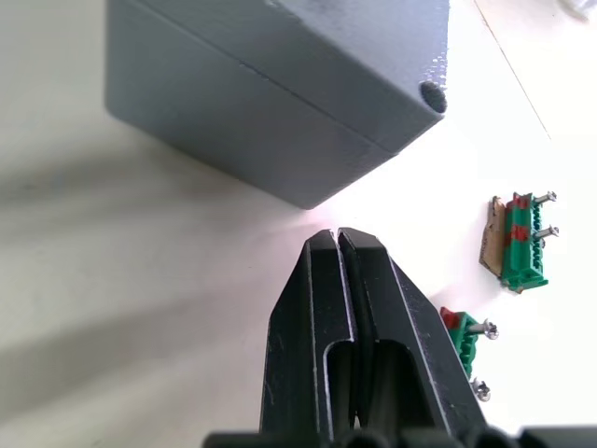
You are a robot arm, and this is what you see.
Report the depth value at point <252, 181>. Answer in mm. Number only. 114
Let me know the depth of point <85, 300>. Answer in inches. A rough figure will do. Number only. 3
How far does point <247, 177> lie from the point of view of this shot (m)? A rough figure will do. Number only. 0.11
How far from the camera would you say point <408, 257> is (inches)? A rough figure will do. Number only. 5
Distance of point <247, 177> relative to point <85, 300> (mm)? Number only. 54
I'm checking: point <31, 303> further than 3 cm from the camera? yep
